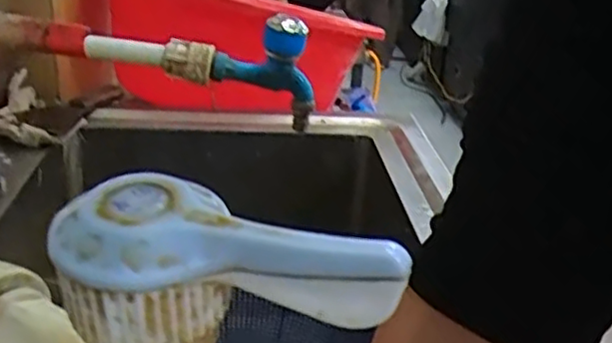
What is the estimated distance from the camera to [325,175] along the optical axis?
0.889m

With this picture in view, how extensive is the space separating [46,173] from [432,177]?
40.8cm

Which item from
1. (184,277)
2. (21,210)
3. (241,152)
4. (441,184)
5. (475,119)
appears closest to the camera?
(184,277)

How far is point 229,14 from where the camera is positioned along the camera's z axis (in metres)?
1.170

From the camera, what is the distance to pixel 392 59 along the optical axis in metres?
2.724

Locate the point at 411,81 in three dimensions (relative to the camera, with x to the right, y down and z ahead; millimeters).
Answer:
(414, -353, 2693)

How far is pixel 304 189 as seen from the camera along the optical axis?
883 millimetres

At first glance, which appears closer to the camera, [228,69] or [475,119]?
[475,119]

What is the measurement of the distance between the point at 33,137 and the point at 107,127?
10.2cm

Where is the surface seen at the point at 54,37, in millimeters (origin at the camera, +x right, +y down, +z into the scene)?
(-184, -98, 507)

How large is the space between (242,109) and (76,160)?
0.218 m

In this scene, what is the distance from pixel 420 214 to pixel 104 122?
1.229 feet

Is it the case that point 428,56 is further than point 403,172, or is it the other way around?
point 428,56

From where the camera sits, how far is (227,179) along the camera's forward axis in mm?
879

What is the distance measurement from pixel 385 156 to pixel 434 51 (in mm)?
1983

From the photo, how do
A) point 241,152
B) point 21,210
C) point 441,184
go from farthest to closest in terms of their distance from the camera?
1. point 241,152
2. point 441,184
3. point 21,210

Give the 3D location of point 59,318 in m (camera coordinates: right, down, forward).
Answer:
(-0.068, 0.041, 0.192)

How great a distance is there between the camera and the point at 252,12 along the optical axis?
4.024 feet

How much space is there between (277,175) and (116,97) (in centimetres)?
22.1

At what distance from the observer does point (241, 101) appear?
0.864 metres

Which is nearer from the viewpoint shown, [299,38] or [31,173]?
[299,38]

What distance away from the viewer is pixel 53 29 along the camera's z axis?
1.653 ft

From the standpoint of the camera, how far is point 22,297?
19.9cm
